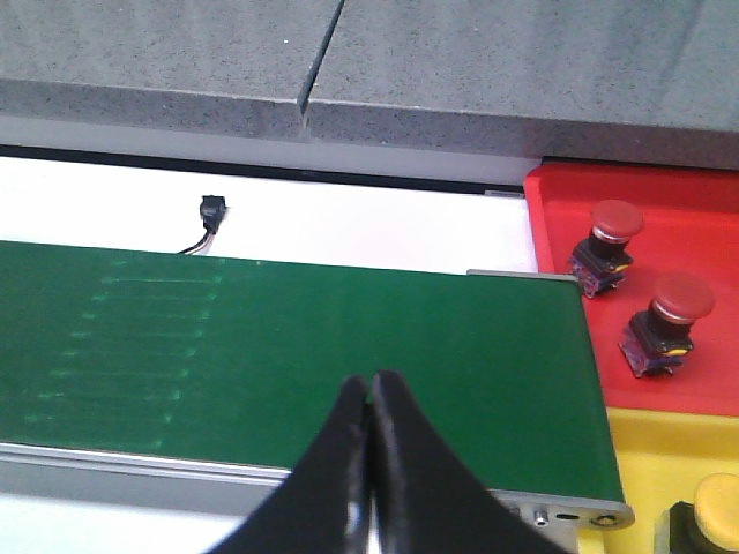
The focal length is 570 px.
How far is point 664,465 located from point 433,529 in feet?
1.225

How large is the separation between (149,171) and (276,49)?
6.99 inches

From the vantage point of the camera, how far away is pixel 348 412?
9.5cm

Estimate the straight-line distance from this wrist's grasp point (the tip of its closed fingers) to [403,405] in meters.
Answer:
0.021

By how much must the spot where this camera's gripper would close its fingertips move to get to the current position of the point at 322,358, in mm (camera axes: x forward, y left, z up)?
(229, 29, -26)

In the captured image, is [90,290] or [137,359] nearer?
[137,359]

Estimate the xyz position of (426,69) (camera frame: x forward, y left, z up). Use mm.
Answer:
(538, -57, 183)

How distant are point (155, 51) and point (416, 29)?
0.262 m

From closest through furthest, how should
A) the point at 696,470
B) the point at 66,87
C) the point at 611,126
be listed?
the point at 696,470 → the point at 611,126 → the point at 66,87

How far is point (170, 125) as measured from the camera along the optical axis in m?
0.533

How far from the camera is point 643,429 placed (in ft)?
1.203

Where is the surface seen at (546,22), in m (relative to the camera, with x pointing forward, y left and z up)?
(0.613, -0.193, 0.258)

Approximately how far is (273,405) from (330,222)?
0.792 ft

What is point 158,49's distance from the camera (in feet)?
1.828

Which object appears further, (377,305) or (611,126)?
(611,126)

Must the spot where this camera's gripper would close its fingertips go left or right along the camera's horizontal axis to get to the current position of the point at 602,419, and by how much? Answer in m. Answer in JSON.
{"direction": "right", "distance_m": 0.130}

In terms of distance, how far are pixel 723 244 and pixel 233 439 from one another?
45.2cm

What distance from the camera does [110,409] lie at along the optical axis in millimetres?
321

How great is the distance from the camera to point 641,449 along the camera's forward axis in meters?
0.375

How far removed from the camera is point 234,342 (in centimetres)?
35.2

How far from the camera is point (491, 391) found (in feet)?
1.088

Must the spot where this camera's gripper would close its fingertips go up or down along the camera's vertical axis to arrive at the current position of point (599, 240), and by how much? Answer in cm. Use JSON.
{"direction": "up", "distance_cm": 4.9}

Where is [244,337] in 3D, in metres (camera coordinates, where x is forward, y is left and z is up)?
(0.355, 0.076, -0.046)

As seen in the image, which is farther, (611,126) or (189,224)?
(189,224)

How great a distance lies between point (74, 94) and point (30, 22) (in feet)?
0.485

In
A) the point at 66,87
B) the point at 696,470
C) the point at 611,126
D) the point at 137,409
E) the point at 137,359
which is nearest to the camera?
the point at 137,409

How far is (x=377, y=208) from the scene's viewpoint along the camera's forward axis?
54.7 centimetres
